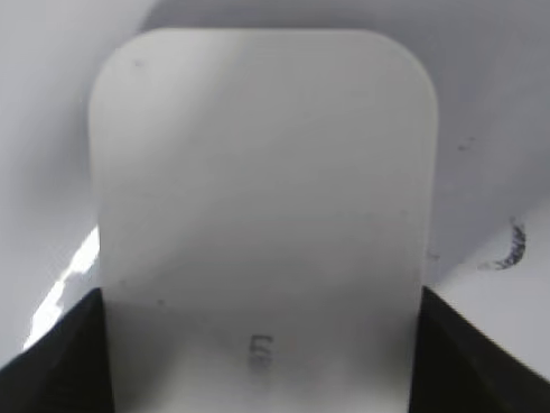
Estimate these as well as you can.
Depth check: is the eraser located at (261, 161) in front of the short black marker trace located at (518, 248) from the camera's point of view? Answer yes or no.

yes

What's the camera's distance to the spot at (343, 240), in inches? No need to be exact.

Roughly 4 inches.

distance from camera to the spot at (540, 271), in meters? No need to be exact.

0.15 meters or so.

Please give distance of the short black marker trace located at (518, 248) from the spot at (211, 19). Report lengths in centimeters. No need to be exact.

Around 10 centimeters.

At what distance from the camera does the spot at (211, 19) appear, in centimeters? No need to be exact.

Maybe 13 centimeters.

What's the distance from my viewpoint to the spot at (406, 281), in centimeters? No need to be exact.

Maybe 10 centimeters.

